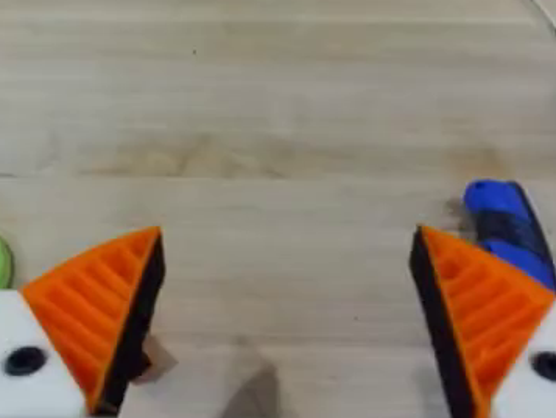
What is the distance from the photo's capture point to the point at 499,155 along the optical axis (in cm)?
47.3

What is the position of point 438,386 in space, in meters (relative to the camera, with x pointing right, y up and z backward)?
(0.106, -0.118, -0.379)

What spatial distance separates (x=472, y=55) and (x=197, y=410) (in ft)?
1.292

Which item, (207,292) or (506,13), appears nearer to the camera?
(207,292)

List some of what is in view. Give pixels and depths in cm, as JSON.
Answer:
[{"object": "blue screwdriver", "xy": [506, 237], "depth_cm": 39.4}]

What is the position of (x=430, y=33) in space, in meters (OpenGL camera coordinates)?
(0.145, 0.167, -0.545)

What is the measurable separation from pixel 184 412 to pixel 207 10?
0.382m

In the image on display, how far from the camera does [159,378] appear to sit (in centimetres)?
38.1

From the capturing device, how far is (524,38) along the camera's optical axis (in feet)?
1.779

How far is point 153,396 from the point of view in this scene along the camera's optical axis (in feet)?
1.232

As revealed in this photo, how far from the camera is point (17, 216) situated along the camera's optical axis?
0.445m

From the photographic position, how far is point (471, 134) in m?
0.484

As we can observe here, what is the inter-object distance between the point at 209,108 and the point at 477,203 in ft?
0.778

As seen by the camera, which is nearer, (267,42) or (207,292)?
(207,292)

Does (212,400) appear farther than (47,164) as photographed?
No

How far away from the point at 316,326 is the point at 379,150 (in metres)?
0.162

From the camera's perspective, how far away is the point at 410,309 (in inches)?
15.96

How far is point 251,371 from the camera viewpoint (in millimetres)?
384
